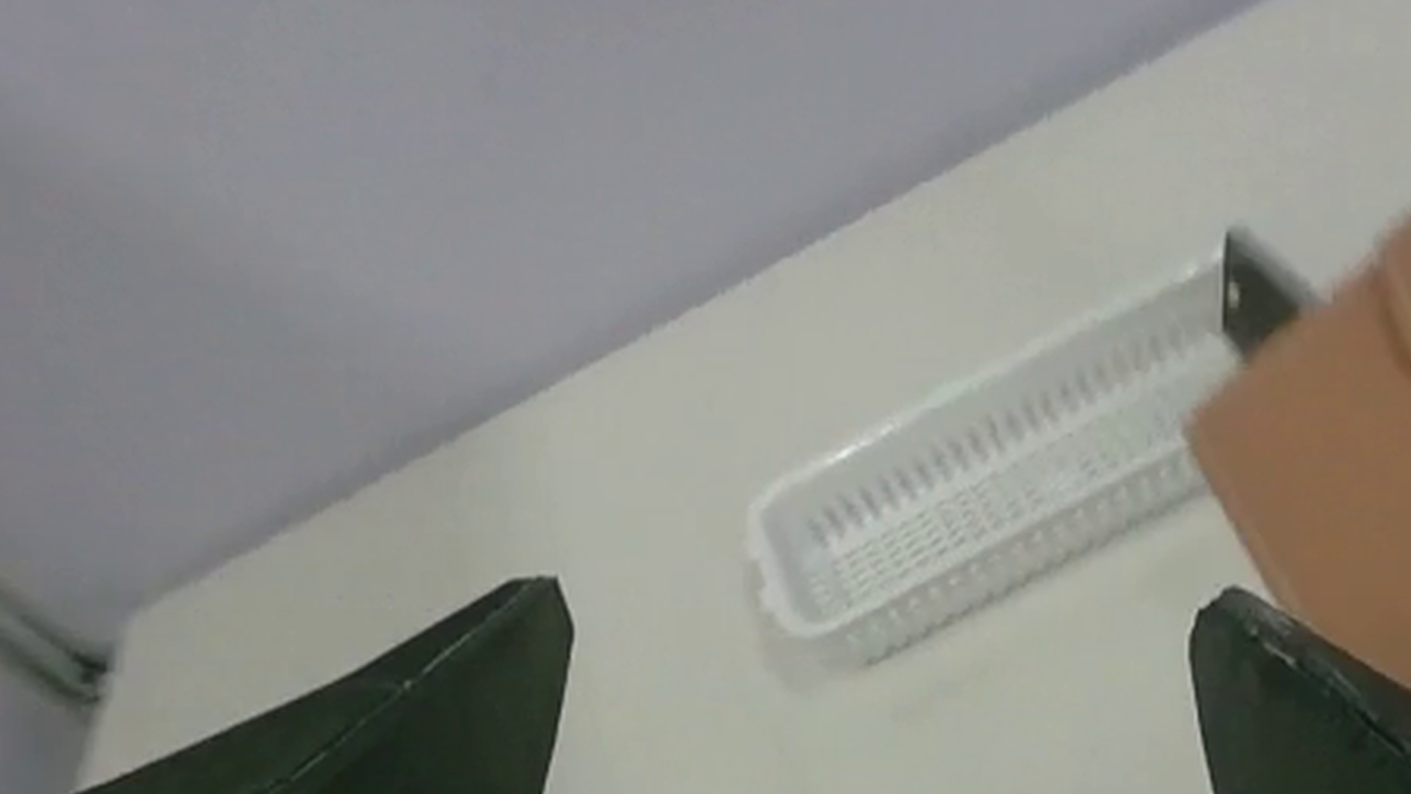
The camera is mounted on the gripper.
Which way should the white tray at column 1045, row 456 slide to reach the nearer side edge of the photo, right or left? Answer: right
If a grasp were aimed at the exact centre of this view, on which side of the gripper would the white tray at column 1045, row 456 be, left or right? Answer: right
